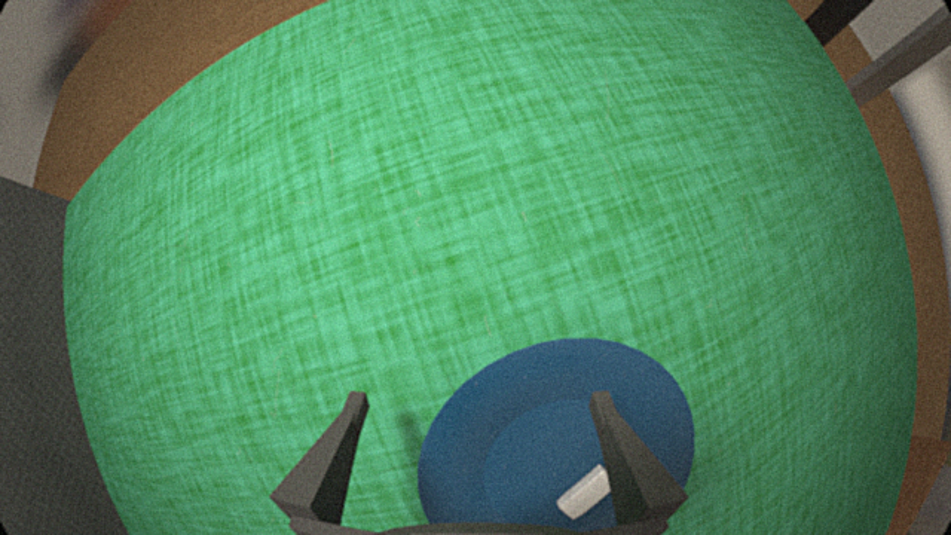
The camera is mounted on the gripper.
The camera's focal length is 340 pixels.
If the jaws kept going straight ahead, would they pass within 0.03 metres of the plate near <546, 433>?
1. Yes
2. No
2. No

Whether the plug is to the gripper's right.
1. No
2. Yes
2. Yes

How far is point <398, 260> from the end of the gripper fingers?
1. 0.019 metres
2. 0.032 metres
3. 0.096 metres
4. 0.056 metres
3. 0.096 metres

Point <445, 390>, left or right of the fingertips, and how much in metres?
Left: 0.020 metres.

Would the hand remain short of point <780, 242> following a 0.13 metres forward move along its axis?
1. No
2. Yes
1. No

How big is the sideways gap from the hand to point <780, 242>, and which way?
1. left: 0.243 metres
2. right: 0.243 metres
2. right: 0.243 metres

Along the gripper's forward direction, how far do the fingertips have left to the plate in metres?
0.014 metres.

